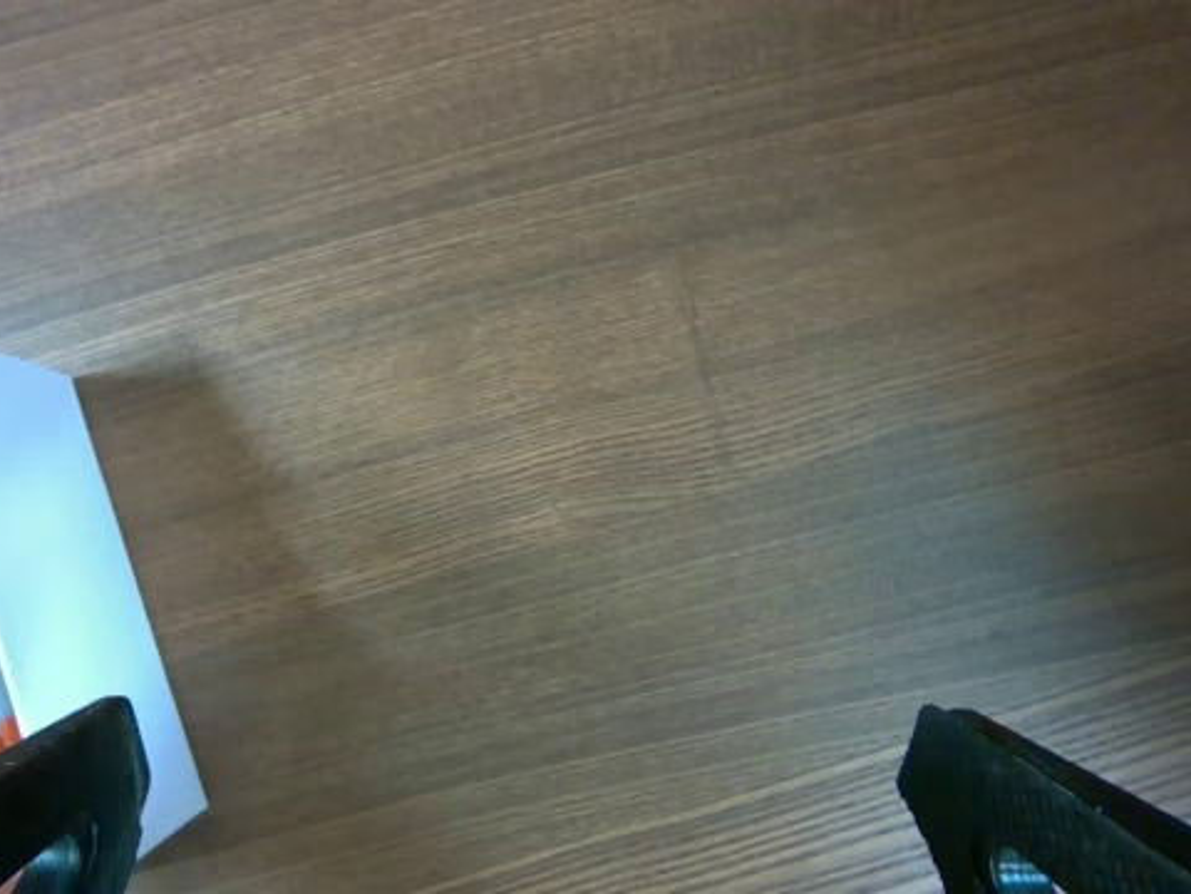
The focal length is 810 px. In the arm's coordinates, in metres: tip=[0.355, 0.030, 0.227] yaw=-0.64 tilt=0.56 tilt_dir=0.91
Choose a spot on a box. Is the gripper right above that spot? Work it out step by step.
Box: at (35, 512)
Spot straight below the gripper: (543, 608)
Error right in the picture ≈ -0.180 m
Error up in the picture ≈ 0.036 m
Picture right, in the arm's axes = (cos(yaw), sin(yaw)) = (cos(-0.64), sin(-0.64)) = (0.802, -0.597)
Picture up, in the arm's axes = (-sin(yaw), cos(yaw)) = (0.597, 0.802)
Move = error right * picture right + error up * picture up = -0.180 * (0.802, -0.597) + 0.036 * (0.597, 0.802) = (-0.123, 0.136) m
New position = tip + move = (0.355, 0.030) + (-0.123, 0.136) = (0.232, 0.166) m
Length of the move = sqrt((-0.123)^2 + 0.136^2) = 0.183 m
Lined up (within 0.02 m)? 0.183 >= 0.02, so no
